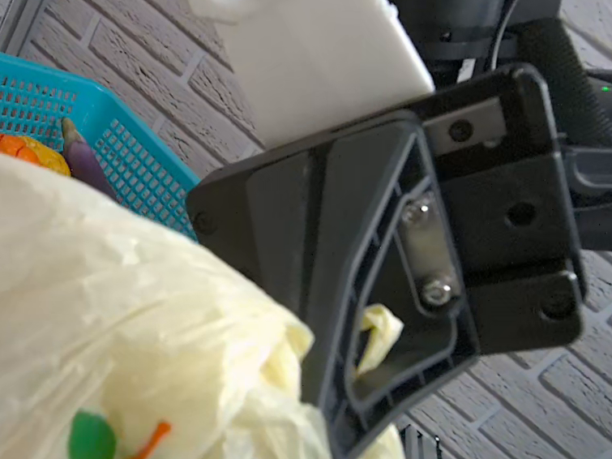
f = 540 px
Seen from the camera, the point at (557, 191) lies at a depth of 0.162 meters.
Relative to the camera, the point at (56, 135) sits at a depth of 0.566 meters.
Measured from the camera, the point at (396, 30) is 0.156 meters away.
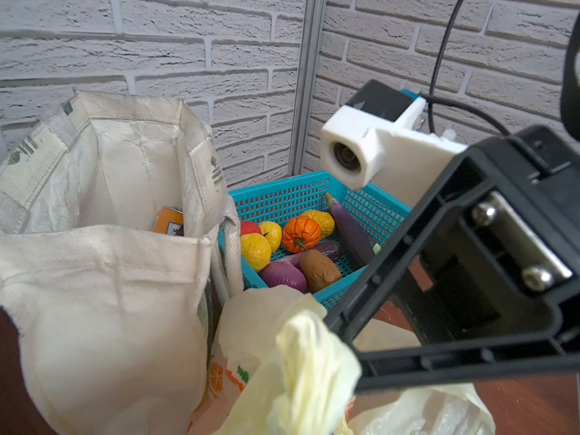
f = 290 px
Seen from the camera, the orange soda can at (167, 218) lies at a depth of 0.438 meters.
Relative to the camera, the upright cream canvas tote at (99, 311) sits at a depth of 0.213 meters.
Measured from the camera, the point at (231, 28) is 0.575 meters away.
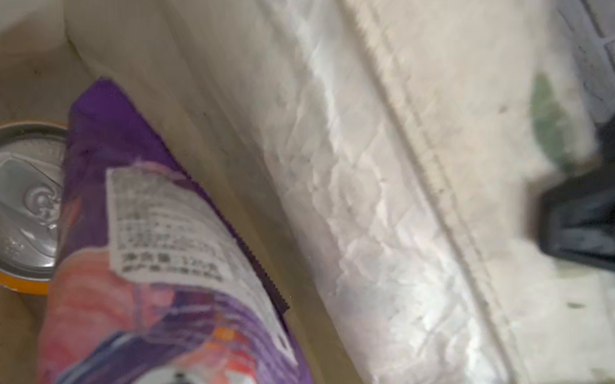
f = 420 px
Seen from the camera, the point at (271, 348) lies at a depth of 0.085 meters.
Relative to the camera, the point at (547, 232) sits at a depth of 0.089 meters.
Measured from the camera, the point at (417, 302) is 0.105 meters away.
